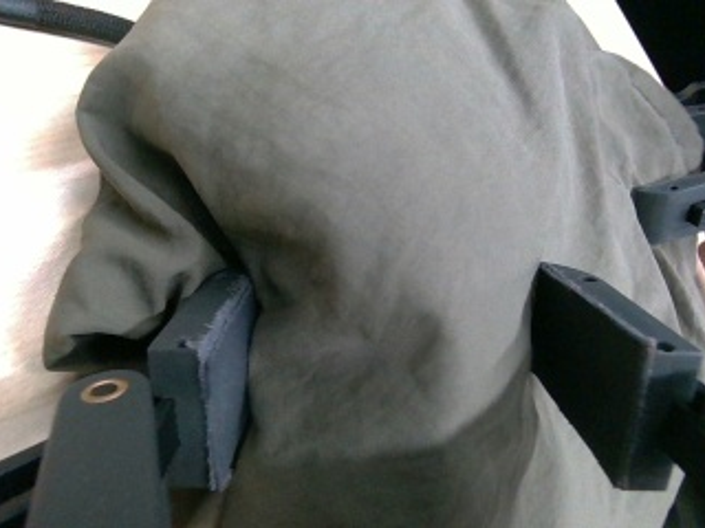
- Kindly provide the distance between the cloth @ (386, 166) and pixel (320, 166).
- 11 mm
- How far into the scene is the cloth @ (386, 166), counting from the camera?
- 78 mm
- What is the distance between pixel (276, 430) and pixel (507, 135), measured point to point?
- 74 mm
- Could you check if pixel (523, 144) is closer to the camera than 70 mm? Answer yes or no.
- no
